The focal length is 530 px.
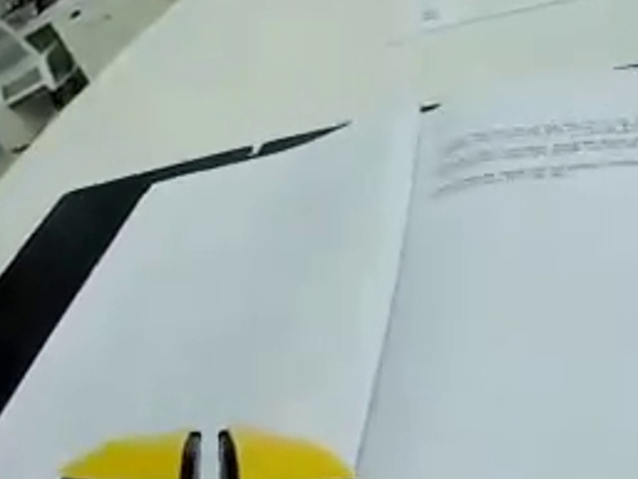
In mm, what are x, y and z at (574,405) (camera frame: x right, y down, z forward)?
(68, 43, 120)

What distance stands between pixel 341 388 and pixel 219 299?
78mm

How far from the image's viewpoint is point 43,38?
265.6cm

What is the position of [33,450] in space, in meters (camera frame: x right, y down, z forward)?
(-0.115, 0.093, 0.185)

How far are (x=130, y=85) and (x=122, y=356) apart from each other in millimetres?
434

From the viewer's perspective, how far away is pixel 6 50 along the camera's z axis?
2567mm

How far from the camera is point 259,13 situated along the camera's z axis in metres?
0.548

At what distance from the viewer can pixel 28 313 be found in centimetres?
27.2

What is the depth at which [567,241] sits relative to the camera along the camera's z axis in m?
0.159

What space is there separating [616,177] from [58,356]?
0.255 meters

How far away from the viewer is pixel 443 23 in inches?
13.30

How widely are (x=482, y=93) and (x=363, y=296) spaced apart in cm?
12.5

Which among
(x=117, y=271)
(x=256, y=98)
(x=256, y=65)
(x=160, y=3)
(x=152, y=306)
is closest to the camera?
(x=152, y=306)

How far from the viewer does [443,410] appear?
136 mm

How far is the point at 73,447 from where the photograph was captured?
17.9cm

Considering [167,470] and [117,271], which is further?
[117,271]

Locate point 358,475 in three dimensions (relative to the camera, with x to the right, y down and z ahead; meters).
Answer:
(0.013, 0.063, 0.131)

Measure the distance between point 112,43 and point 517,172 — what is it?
8.592ft

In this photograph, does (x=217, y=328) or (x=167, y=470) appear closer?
(x=167, y=470)

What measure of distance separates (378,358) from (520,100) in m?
0.139

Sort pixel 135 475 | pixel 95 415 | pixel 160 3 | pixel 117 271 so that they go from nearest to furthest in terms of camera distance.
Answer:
pixel 135 475, pixel 95 415, pixel 117 271, pixel 160 3

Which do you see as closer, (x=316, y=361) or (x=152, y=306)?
(x=316, y=361)

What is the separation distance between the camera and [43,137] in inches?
22.16
